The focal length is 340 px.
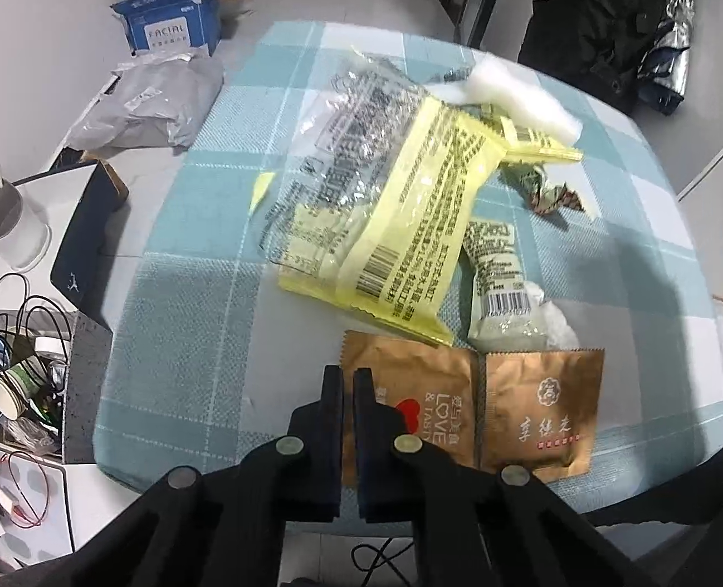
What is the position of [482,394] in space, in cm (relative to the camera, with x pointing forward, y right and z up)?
(13.3, 5.1, -4.2)

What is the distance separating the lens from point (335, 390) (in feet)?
0.328

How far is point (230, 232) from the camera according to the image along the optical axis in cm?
15.1

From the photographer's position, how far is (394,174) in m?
0.142

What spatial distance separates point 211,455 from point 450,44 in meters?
0.372

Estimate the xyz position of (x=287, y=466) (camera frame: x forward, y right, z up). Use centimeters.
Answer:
(6.8, -1.6, -3.9)

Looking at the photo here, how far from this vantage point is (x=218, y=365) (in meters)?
0.127

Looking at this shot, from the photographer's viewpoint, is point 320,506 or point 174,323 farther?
point 174,323

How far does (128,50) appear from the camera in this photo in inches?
28.07

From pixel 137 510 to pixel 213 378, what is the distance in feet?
0.256

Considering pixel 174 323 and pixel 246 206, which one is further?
pixel 246 206

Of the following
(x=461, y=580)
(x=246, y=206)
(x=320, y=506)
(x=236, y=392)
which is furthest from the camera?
(x=246, y=206)

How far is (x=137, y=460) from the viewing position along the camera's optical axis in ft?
0.342

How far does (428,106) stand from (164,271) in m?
0.144

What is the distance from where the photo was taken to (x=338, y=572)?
1.322 ft

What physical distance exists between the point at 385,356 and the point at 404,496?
73 millimetres

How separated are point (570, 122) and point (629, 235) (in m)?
0.093

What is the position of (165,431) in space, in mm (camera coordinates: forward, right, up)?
(112, -77, -55)

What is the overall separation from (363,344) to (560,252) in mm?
131

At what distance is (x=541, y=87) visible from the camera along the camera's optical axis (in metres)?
0.260

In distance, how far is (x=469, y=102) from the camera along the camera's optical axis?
0.674 feet

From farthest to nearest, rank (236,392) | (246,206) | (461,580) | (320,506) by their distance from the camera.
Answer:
(246,206) → (236,392) → (320,506) → (461,580)
